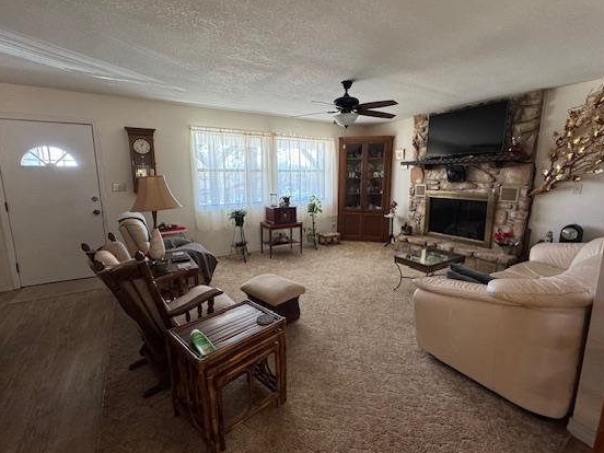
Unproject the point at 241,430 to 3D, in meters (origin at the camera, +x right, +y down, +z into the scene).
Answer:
(-0.34, 1.14, 1.61)

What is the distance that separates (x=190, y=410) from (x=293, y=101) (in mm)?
3720

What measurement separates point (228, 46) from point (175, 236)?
102 inches

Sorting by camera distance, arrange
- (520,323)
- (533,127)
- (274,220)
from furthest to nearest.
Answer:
1. (274,220)
2. (533,127)
3. (520,323)

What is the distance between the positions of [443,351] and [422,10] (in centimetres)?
231

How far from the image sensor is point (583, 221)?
135 inches

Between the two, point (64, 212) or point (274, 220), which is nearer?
point (64, 212)

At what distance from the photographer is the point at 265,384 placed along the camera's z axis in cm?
189

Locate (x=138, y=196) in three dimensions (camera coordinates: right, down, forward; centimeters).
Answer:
(-161, -30, 283)

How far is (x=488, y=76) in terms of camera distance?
9.97 feet

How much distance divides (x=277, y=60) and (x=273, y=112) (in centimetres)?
219

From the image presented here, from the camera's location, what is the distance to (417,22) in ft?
6.38

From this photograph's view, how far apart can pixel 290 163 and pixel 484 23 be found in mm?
3729

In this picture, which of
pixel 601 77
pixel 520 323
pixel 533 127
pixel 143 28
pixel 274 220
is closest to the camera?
pixel 520 323

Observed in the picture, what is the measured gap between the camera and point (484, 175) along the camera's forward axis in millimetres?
4280

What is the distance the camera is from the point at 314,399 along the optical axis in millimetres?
1814

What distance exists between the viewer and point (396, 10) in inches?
70.8

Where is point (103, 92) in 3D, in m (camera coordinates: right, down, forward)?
(-2.50, -1.70, 3.60)

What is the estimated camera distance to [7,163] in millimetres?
3322

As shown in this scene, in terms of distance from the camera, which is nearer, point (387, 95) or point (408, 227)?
point (387, 95)

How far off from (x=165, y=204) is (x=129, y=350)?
4.40 feet

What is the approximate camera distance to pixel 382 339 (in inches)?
97.0

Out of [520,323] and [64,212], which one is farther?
[64,212]
